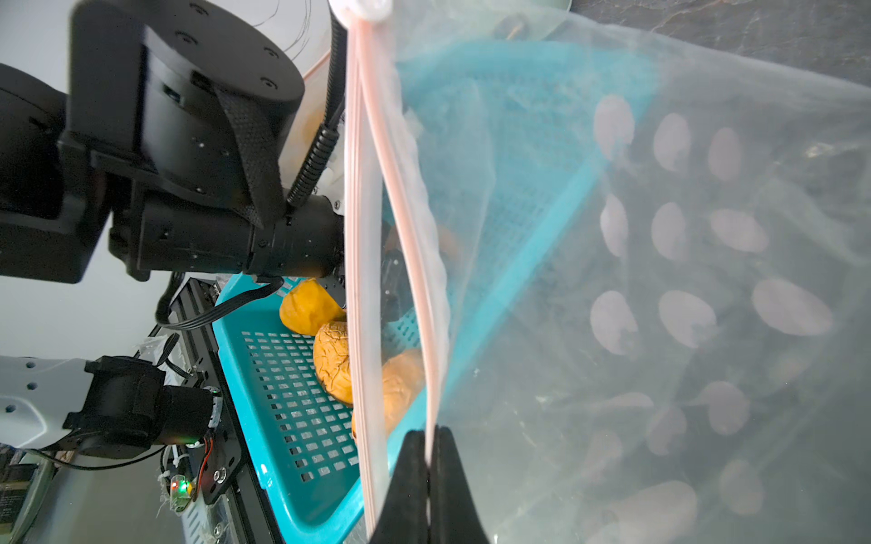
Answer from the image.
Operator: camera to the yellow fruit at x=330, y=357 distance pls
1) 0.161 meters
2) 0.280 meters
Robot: 2) 0.280 meters
